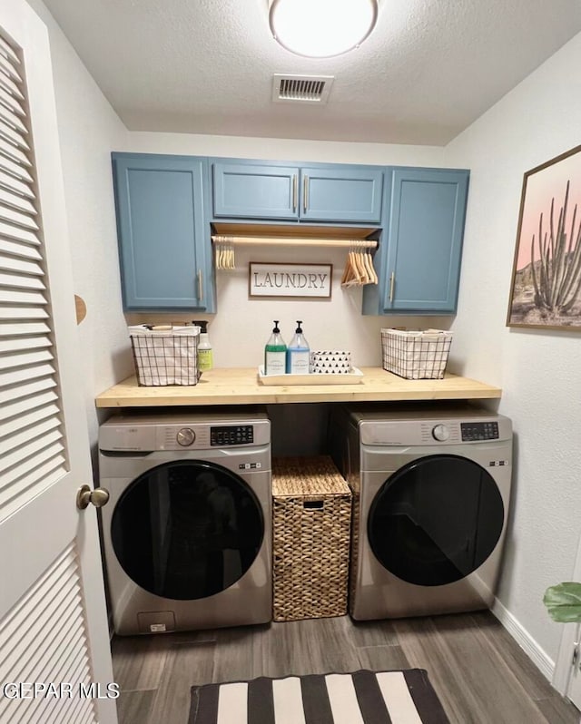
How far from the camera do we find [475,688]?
1.32 metres

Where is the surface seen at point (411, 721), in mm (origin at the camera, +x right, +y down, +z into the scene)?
(440, 1307, 1194)

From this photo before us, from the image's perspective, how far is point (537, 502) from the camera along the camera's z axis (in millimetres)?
1417

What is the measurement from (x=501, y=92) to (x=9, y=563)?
241 cm

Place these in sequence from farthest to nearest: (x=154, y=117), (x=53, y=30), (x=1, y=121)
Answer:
1. (x=154, y=117)
2. (x=53, y=30)
3. (x=1, y=121)

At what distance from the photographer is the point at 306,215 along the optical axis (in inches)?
70.1

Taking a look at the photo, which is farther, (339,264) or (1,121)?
(339,264)

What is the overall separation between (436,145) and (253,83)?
1.20m

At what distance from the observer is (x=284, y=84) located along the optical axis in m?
1.47

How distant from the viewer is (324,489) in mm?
1600

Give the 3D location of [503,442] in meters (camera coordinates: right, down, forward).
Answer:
(0.97, 0.37, 1.50)

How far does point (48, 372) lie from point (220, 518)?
97 cm

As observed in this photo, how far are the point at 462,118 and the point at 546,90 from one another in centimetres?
47

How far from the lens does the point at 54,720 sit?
2.56 feet

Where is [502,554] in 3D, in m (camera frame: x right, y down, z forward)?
(1.04, 0.94, 1.61)

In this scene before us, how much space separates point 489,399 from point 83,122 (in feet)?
7.39

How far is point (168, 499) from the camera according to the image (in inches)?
55.1

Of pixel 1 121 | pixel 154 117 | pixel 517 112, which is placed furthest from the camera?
pixel 154 117

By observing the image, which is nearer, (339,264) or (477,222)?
(477,222)

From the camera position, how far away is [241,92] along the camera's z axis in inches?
60.2

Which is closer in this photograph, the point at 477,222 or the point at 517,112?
the point at 517,112

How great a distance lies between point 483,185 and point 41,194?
1917mm

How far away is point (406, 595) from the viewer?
1.57 meters
